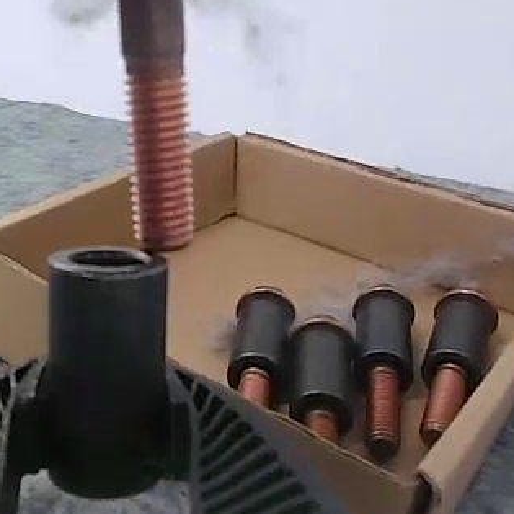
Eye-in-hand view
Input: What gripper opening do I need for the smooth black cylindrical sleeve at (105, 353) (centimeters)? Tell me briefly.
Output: The smooth black cylindrical sleeve at (105, 353): about 1.9 centimetres.
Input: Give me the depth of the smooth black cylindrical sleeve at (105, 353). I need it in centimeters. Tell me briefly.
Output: About 10.8 centimetres.
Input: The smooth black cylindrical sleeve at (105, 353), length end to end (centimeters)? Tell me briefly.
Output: I make the smooth black cylindrical sleeve at (105, 353) about 3.8 centimetres.
